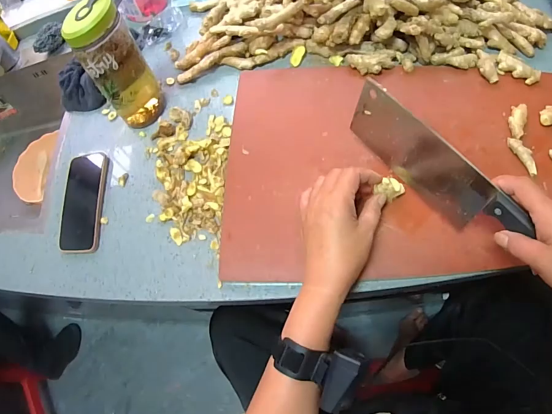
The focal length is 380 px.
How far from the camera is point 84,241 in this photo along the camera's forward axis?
47.9cm

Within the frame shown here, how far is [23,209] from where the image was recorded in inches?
31.10

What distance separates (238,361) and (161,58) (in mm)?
545

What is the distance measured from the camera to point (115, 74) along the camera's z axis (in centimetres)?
43.0

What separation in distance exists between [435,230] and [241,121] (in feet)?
0.947

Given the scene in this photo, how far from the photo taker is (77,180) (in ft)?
1.696

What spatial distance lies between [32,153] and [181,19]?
1.672 ft

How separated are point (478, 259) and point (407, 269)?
0.283ft

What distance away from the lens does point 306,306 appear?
365mm

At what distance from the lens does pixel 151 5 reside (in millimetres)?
612

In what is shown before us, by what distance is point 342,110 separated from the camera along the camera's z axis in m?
0.478

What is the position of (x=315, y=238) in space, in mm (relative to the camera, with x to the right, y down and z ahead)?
(39, 32, 375)

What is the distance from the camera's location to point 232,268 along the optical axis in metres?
0.436

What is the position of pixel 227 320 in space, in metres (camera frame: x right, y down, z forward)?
(-0.092, 0.203, 0.653)

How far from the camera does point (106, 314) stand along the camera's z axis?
1257mm

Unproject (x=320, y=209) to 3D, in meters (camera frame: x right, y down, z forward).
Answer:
(0.045, 0.003, 0.374)
